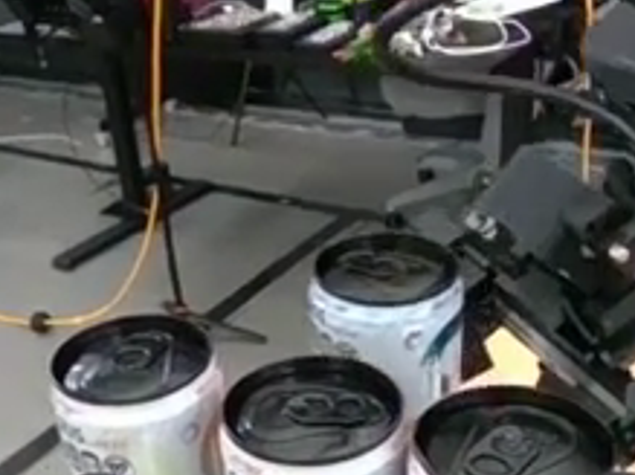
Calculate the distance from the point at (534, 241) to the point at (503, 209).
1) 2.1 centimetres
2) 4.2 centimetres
1) 2.1 centimetres
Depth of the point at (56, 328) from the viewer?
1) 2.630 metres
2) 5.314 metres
1) 2.630 metres
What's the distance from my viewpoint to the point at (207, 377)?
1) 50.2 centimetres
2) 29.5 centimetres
2) 29.5 centimetres
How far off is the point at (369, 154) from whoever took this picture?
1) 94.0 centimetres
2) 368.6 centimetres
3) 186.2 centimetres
2) 368.6 centimetres
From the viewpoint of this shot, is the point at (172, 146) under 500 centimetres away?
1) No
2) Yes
2) Yes
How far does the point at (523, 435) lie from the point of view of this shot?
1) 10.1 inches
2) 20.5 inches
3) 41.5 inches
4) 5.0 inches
1) 10.1 inches
